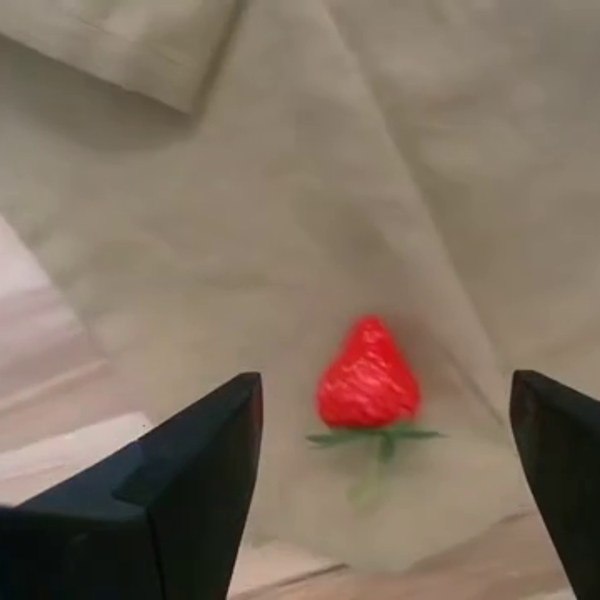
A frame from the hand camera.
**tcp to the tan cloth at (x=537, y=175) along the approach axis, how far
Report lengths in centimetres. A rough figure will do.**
7

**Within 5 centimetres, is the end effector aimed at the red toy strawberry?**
Yes

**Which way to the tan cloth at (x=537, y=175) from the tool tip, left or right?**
right

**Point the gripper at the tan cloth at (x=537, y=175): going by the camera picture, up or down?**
up

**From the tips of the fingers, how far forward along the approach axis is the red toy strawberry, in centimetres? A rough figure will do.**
4

